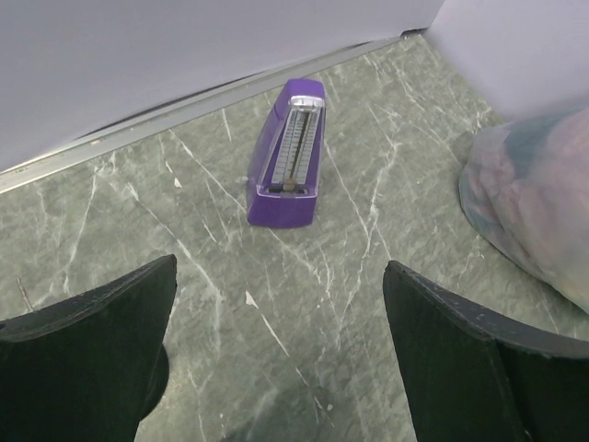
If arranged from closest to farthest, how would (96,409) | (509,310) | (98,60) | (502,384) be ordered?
(502,384)
(96,409)
(98,60)
(509,310)

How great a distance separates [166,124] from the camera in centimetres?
55.3

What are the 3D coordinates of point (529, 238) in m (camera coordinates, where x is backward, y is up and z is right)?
(-0.463, -0.019, 0.307)

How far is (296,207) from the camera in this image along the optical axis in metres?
0.48

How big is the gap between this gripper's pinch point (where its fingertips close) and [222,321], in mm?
329

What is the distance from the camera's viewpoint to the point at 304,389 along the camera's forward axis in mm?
436

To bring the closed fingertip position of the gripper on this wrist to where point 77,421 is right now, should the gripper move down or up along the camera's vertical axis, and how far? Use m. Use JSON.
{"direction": "down", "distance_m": 0.028}

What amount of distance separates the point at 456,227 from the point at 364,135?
214mm

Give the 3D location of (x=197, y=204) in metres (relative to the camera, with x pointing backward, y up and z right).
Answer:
(-0.507, 0.026, -0.135)

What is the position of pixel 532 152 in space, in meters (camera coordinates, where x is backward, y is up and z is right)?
(-0.461, 0.092, 0.309)

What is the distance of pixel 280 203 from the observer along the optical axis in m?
0.47

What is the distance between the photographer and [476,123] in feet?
2.23

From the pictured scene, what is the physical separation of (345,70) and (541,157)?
37.1cm

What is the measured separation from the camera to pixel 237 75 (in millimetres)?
614

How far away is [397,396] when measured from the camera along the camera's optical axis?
1.483 feet

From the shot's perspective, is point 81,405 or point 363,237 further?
point 363,237

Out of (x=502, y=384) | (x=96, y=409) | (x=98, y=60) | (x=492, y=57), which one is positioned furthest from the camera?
(x=492, y=57)

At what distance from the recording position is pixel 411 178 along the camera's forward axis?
59.8cm

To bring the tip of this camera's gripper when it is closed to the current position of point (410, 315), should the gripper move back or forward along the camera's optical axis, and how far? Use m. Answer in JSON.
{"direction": "back", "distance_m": 0.035}

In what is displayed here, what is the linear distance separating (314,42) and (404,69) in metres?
0.19

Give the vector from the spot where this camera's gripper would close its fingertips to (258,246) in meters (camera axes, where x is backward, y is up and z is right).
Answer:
(-0.350, -0.014, -0.043)

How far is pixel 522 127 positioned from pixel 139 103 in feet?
1.84

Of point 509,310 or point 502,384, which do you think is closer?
point 502,384

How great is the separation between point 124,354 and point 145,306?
0.059 feet

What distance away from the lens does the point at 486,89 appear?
29.17 inches

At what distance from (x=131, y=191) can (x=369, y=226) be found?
1.136 ft
